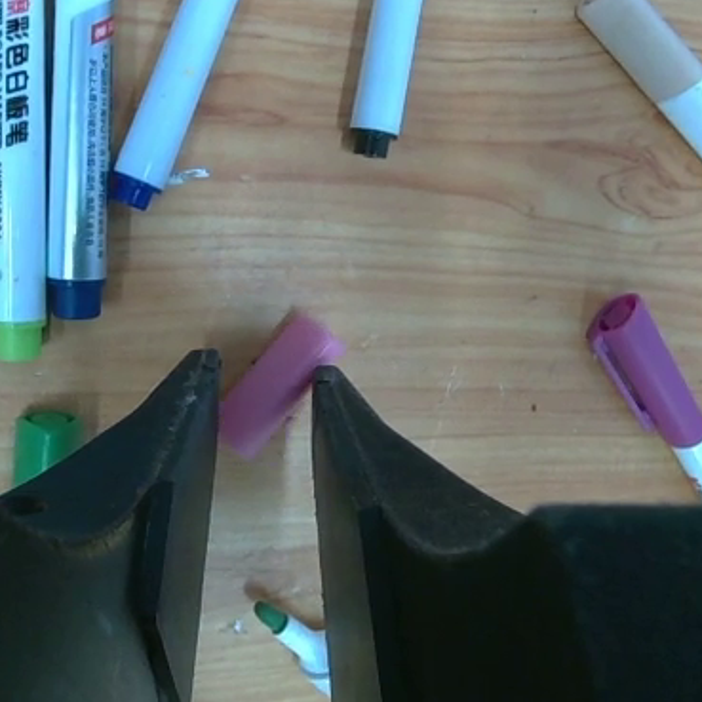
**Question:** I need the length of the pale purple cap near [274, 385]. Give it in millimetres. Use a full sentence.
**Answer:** Physically, the pale purple cap near [274, 385] is about 31 millimetres in length.

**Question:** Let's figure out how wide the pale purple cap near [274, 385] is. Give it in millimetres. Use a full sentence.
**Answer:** The breadth of the pale purple cap near [274, 385] is about 12 millimetres.

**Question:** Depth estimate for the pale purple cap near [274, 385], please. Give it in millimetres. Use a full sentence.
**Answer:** Looking through the camera, the pale purple cap near [274, 385] is about 151 millimetres away.

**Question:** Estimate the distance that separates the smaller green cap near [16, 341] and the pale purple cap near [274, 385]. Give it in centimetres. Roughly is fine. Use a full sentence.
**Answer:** The straight-line distance between the smaller green cap near [16, 341] and the pale purple cap near [274, 385] is 5 centimetres.

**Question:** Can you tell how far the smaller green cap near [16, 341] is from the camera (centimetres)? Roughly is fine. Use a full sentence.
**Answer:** The smaller green cap near [16, 341] appears at a camera distance of 13 centimetres.

